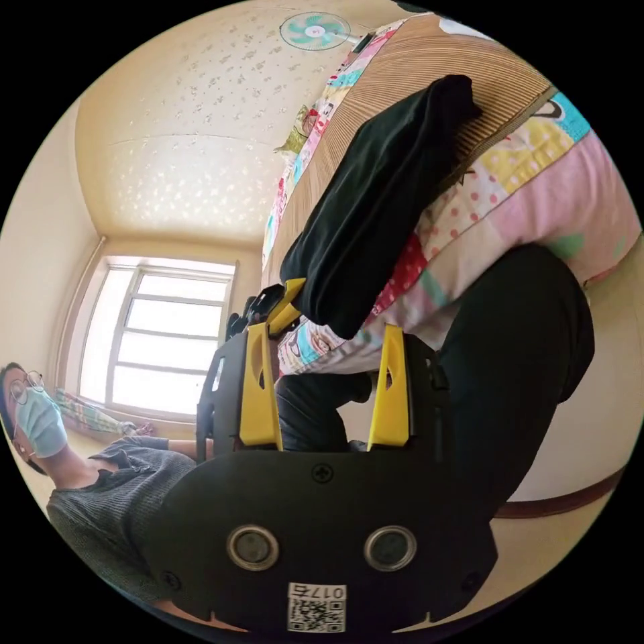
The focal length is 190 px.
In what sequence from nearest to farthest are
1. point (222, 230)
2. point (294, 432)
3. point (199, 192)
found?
1. point (294, 432)
2. point (199, 192)
3. point (222, 230)

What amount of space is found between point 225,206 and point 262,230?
0.568 m

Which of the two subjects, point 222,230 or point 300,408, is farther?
point 222,230

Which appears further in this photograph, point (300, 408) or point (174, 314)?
point (174, 314)

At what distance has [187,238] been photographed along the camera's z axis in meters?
2.008

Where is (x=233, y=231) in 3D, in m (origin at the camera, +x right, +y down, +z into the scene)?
(-1.171, -1.262, 2.104)

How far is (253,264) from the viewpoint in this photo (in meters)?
2.338

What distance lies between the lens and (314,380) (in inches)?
29.85

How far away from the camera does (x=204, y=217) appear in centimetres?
178.5

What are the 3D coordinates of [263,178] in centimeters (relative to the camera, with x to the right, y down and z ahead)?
(-60.6, -149.9, 147.9)

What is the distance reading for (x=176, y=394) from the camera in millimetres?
1725

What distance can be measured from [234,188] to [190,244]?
1090mm

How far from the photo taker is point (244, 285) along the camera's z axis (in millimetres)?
2252

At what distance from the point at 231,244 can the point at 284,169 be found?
132.8 centimetres

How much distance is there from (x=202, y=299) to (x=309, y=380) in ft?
7.210

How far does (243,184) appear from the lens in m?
1.507

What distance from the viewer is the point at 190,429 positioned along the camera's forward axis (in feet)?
5.252

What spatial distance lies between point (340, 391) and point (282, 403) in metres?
0.249

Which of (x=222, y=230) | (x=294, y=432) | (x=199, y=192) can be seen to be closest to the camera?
(x=294, y=432)

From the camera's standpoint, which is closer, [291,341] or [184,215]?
[291,341]

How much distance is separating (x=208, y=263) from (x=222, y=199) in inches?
34.12

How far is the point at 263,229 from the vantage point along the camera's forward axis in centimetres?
214.2

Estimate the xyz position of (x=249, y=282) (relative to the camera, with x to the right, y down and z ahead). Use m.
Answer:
(-0.961, -0.604, 2.273)
